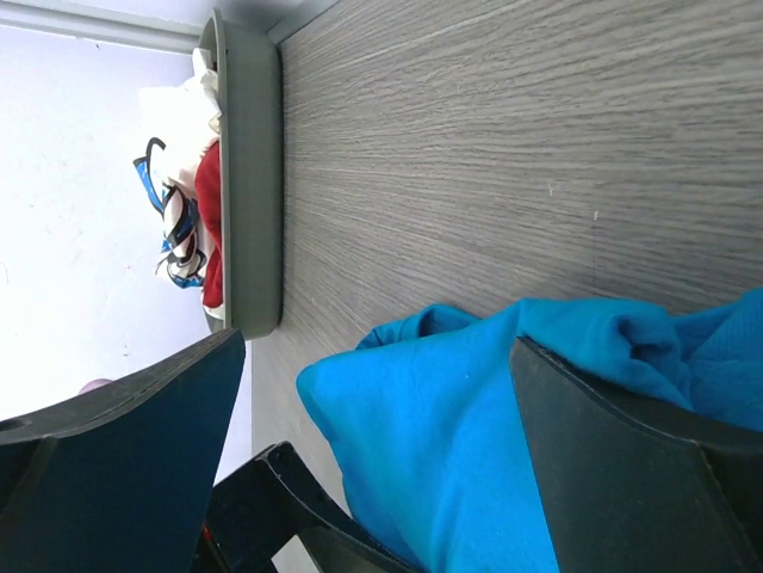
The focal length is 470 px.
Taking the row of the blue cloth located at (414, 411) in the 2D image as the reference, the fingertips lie above it.
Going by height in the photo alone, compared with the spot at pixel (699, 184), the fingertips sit lower.
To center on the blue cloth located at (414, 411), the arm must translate right.
